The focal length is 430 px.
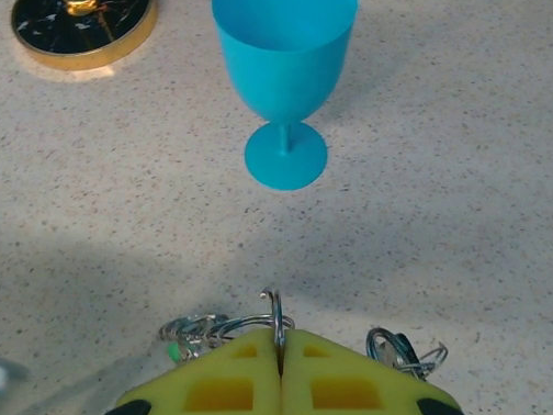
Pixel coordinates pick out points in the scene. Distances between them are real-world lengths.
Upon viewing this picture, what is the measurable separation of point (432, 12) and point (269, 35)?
27.8 cm

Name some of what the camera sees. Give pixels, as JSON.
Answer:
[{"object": "blue cup", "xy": [285, 47]}, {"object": "keyring", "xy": [277, 311]}]

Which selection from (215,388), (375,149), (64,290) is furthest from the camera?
(375,149)

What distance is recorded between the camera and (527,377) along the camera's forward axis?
30.5 centimetres

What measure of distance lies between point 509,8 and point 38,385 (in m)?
0.58

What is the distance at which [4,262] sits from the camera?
13.93 inches

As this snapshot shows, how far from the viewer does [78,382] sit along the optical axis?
31.2 centimetres

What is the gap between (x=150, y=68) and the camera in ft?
1.45

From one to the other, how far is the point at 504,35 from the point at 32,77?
50.2 centimetres

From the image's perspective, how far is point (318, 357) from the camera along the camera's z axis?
78 mm

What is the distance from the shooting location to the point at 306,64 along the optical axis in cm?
23.4

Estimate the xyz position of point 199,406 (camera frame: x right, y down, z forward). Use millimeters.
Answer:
(-13, 33, 72)

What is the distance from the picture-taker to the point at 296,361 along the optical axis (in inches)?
3.00

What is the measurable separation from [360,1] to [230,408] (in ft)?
1.63

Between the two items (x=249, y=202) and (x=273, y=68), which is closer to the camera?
(x=273, y=68)

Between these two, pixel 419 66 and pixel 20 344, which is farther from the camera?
pixel 419 66

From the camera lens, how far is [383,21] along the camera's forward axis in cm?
46.3

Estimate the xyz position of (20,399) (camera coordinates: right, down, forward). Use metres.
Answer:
(-0.183, 0.137, 0.309)
